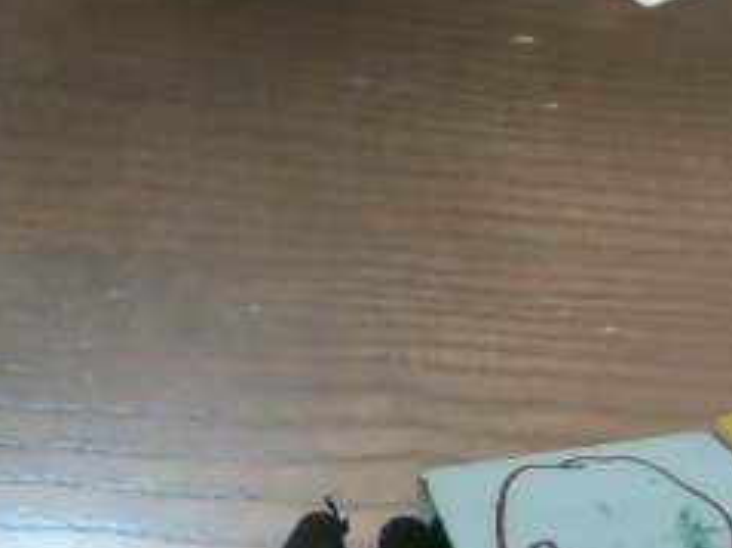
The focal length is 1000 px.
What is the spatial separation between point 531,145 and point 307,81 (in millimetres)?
58

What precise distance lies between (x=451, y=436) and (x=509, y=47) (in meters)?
0.096

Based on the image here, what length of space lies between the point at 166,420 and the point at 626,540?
0.486ft

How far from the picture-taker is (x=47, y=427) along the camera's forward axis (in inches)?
8.41

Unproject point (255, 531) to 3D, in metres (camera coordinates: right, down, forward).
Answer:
(-0.025, 0.058, 0.228)

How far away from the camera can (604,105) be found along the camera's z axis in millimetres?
251

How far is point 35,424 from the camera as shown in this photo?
0.698 ft

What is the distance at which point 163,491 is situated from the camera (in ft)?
0.727

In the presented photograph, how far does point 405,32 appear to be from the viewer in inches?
9.24

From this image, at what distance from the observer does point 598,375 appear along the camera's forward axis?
9.94 inches

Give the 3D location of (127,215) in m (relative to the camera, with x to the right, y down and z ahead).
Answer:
(-0.052, -0.013, 0.217)

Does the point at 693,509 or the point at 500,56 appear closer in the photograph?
the point at 693,509

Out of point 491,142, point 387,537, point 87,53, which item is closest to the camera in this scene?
point 387,537

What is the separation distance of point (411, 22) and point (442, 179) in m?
0.038

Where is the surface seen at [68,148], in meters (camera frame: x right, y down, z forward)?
(-0.064, -0.027, 0.213)

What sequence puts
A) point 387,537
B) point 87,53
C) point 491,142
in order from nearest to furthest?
point 387,537 → point 87,53 → point 491,142

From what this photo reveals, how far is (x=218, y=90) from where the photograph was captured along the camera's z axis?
0.728 feet

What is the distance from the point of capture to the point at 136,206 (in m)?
0.217

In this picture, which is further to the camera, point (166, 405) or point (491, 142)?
point (491, 142)

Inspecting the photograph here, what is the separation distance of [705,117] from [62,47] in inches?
6.40

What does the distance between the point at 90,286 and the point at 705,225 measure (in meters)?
0.156

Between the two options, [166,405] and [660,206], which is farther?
[660,206]

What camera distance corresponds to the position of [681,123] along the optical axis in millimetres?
258
